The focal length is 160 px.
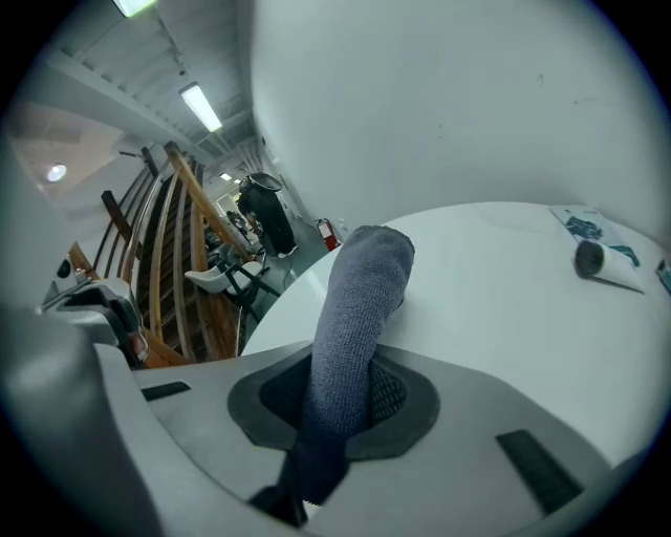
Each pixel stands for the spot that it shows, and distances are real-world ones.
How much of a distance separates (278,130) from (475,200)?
191.1 centimetres

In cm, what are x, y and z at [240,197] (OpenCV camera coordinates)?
(-135.9, -94.0, 192.6)

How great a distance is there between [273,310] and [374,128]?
2.106ft

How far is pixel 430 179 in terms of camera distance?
406 mm

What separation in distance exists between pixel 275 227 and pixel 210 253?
938 mm

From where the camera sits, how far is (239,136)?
97.51 inches

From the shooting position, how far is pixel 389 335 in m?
0.14

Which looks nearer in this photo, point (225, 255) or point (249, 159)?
point (225, 255)

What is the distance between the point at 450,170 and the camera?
1.082 feet

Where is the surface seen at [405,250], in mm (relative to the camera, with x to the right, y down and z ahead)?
(48, -11, 109)

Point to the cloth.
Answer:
(353,334)

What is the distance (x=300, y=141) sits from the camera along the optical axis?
3.486 feet

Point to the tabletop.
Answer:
[504,304]

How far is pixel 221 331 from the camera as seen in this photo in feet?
3.66

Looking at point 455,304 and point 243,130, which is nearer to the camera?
point 455,304

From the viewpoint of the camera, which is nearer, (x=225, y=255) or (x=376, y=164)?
(x=376, y=164)

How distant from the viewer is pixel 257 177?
180.2 cm

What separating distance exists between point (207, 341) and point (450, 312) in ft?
4.65

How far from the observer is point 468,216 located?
21.6 cm
